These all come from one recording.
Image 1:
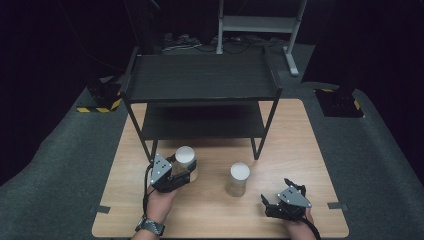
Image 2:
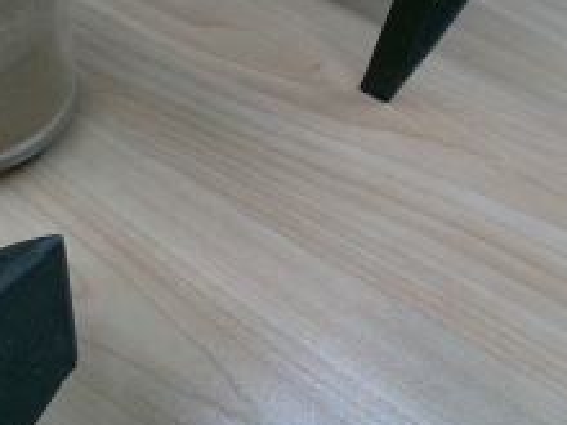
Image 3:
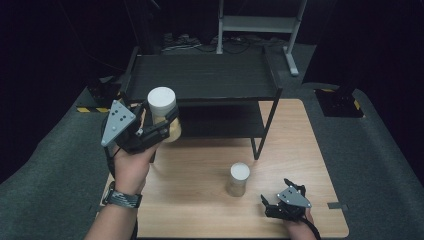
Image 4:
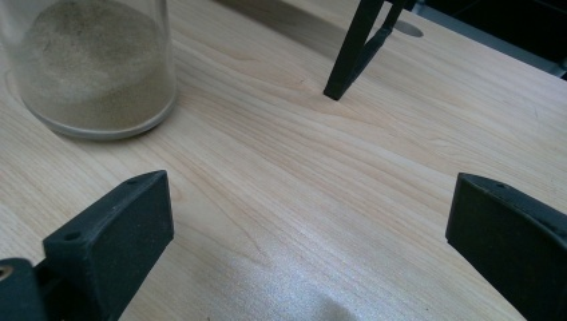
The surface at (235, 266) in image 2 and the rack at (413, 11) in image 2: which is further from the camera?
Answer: the rack at (413, 11) in image 2
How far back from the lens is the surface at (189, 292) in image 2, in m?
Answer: approx. 0.152 metres
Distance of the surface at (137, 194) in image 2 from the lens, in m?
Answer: approx. 0.171 metres
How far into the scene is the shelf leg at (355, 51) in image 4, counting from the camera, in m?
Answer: approx. 0.206 metres
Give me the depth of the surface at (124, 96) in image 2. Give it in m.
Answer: approx. 0.202 metres
